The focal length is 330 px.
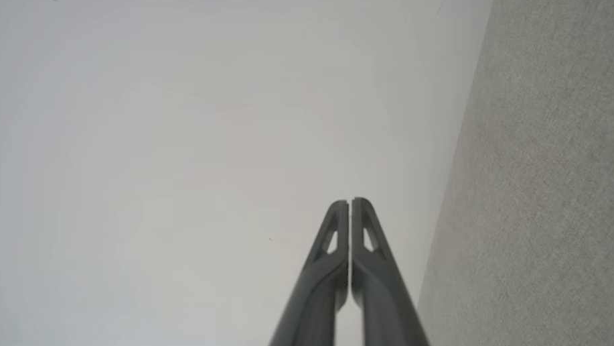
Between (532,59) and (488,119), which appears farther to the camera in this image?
(488,119)

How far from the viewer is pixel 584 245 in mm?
172

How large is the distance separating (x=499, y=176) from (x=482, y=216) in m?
0.055

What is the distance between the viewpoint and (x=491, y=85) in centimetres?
29.5

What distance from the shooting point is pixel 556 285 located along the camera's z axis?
195mm

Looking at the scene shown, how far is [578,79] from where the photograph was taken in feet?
0.570

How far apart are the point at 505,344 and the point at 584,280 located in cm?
11.9

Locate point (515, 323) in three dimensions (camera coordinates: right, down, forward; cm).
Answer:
(16.3, 11.8, 24.6)

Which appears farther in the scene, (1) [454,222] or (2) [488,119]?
(1) [454,222]

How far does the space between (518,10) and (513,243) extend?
0.643 ft

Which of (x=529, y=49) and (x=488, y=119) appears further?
(x=488, y=119)

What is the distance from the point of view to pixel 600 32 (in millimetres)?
157

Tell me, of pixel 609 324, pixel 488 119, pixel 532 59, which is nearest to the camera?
pixel 609 324

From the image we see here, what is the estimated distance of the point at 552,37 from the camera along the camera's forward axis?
20.1cm

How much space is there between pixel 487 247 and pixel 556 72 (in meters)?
0.169

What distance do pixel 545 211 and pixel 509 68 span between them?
129mm

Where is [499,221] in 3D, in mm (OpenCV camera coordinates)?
(167, 43, 271)

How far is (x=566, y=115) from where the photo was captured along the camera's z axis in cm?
18.6

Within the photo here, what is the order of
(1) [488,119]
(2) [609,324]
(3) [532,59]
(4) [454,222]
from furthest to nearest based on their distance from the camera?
1. (4) [454,222]
2. (1) [488,119]
3. (3) [532,59]
4. (2) [609,324]

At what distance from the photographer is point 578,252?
0.176 meters

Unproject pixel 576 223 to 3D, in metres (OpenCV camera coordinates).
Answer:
(0.159, 0.031, 0.179)

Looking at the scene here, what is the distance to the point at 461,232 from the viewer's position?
37.1 cm

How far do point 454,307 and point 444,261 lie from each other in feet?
0.213
